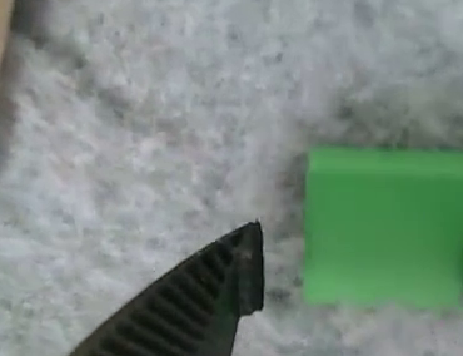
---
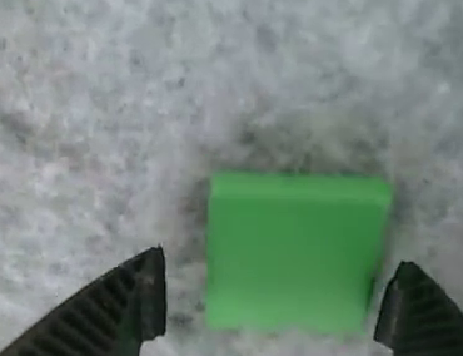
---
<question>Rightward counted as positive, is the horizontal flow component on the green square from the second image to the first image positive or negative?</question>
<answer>positive</answer>
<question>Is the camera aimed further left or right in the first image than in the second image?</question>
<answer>left</answer>
